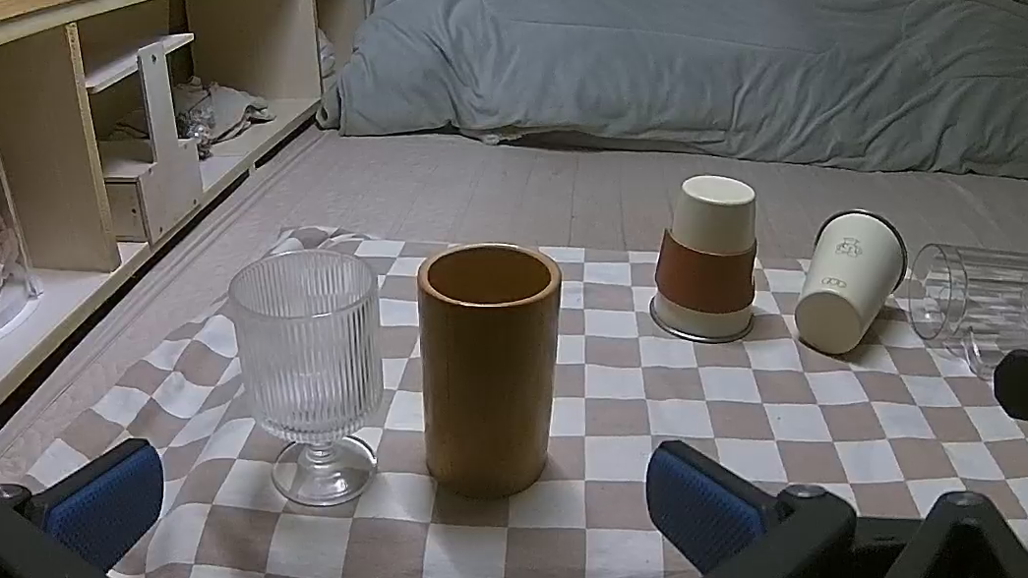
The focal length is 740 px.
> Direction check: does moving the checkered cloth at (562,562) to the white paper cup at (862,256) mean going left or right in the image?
Right
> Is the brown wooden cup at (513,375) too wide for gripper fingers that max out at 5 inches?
Nope
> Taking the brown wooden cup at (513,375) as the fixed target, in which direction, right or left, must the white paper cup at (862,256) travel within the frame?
Left
